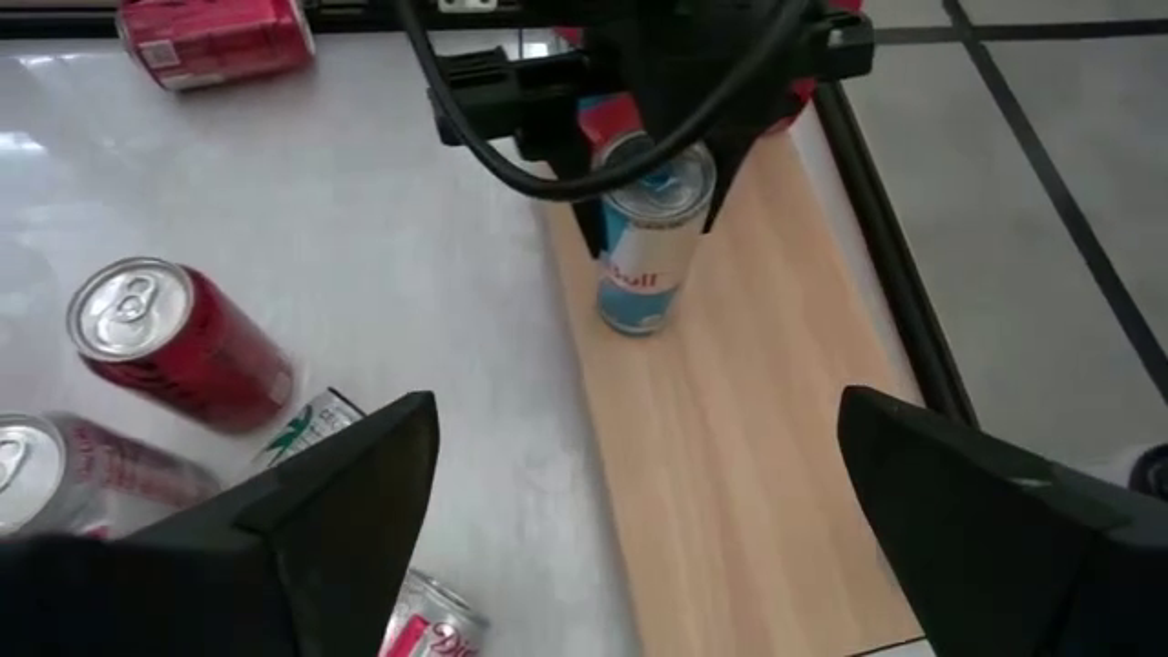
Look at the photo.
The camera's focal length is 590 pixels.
Query: To make the centring error on the red can near 168,340 worse, should the camera be rotated right or left?
Result: Right.
Query: Always grabbing the rightmost remaining item in view, which of the red can near 168,340 or the small can near 659,208 gets picked second?
Result: The red can.
Query: If y coordinates were measured upward from the bottom edge of the photo, which of the red can near 168,340 or the small can near 659,208 would have the larger y?
Result: The small can.
